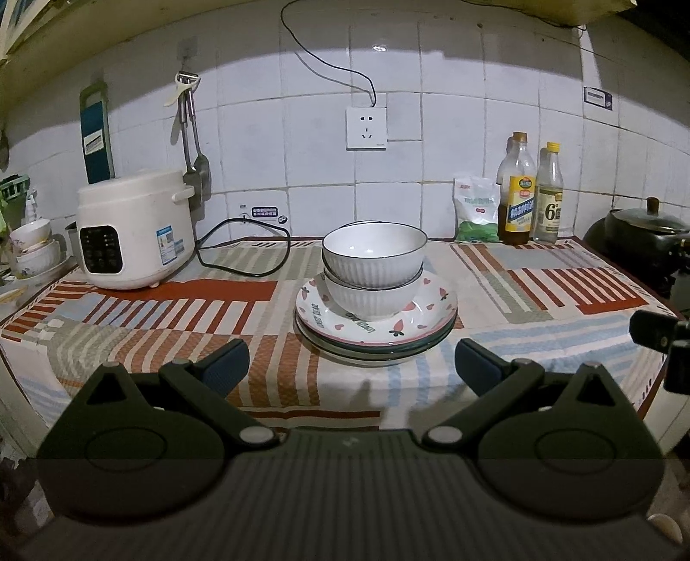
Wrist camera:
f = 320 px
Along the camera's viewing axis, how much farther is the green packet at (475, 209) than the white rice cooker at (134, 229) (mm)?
221 millimetres
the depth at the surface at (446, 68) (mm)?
592 millimetres
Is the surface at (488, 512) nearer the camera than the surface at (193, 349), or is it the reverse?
the surface at (488, 512)
